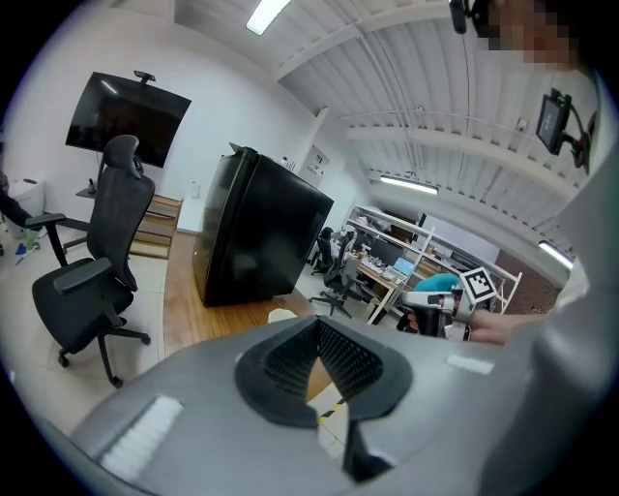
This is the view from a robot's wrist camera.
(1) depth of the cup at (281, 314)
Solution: 443mm.
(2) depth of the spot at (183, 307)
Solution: 340mm.
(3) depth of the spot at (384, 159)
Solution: 2715mm.
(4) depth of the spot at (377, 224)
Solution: 4092mm.
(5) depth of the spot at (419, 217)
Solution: 4021mm.
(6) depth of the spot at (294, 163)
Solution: 2022mm.
